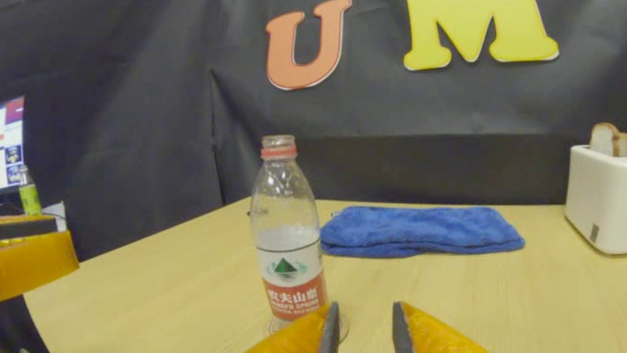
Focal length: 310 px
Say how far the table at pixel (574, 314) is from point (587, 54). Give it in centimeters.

53.9 cm

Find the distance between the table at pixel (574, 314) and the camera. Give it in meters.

0.213 m

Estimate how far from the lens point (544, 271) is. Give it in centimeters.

31.7 cm

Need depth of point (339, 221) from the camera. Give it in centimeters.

58.3 cm

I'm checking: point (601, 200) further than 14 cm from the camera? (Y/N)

Y

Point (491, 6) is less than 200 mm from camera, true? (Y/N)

N

